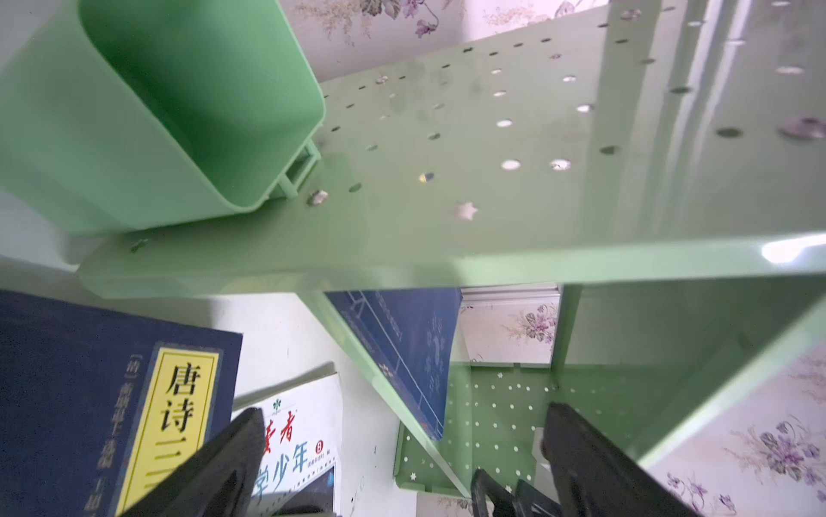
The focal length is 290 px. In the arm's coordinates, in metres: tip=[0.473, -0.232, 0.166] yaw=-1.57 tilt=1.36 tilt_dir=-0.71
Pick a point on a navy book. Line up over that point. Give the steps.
Navy book: at (118, 386)
Where the gripper would land: (124, 412)
Error right in the image ≈ -0.004 m
Error up in the image ≈ 0.010 m
Image right, in the arm's axes = (cos(yaw), sin(yaw)) = (cos(-1.57), sin(-1.57)) = (0.001, -1.000)
Image up, in the arm's axes = (-sin(yaw), cos(yaw)) = (1.000, 0.001)
Move = error right × image right + error up × image up = -0.004 × (0.001, -1.000) + 0.010 × (1.000, 0.001) = (0.010, 0.004) m
Target = tip + move = (0.473, -0.232) + (0.010, 0.004) = (0.483, -0.228) m
Distance to move = √(0.010² + 0.004²) = 0.011 m
Already lined up (within 0.02 m)? 0.011 < 0.02, so yes
